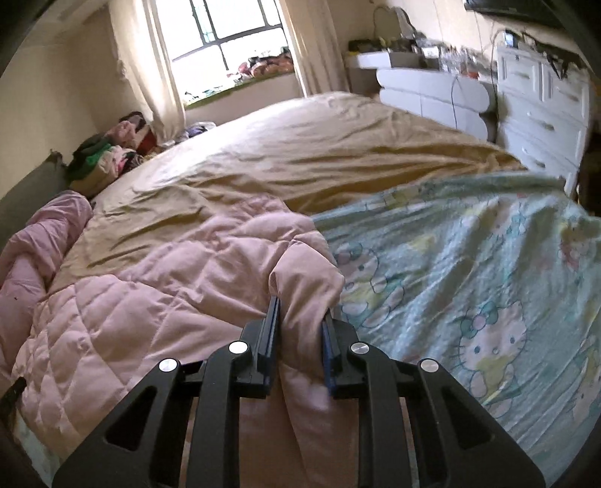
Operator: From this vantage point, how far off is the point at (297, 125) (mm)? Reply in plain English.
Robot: The point at (297, 125) lies at roughly 705 millimeters from the camera.
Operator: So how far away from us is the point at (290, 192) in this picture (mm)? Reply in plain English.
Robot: Measured from the camera, the point at (290, 192) is 377 millimeters away.
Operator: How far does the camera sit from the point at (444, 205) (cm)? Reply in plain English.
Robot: The z-distance from the camera to the point at (444, 205) is 26.6 centimeters.
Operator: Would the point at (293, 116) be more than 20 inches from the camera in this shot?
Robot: Yes.
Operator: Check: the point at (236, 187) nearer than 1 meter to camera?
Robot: Yes.
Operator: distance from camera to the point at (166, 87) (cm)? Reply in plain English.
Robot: Measured from the camera, the point at (166, 87) is 154.7 centimeters away.
